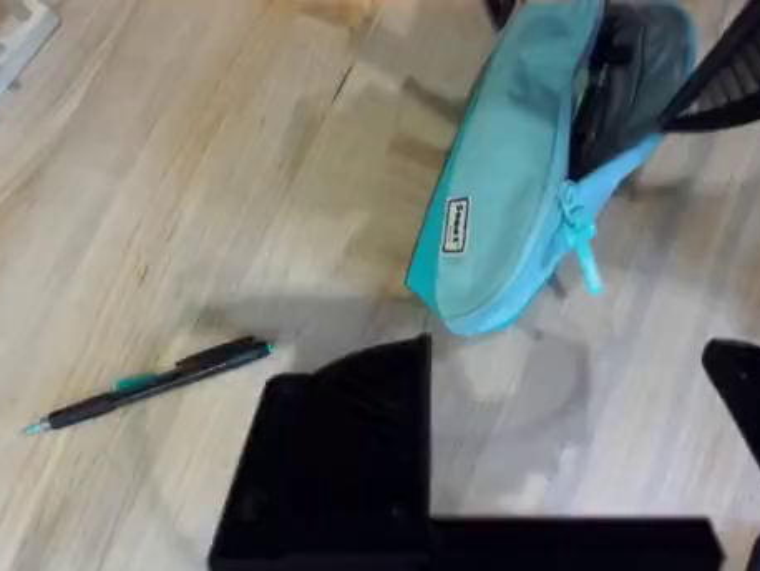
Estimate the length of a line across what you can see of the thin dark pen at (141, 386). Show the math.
True size ≈ 14.6 cm
Endpoints: (27, 426), (268, 342)
Size in the image = sqrt((268 - 27)^2 + (426 - 342)^2) = 255 px
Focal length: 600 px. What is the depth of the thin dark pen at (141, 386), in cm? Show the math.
Distance from the camera = focal length * true size / size in the image = 600 * 14.6 / 255 = 34.4 cm
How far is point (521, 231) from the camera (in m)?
0.323
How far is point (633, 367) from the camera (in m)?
0.408
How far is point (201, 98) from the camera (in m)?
0.384
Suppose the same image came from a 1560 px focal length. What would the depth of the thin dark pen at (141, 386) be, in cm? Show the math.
Distance from the camera = focal length * true size / size in the image = 1560 * 14.6 / 255 = 89.3 cm
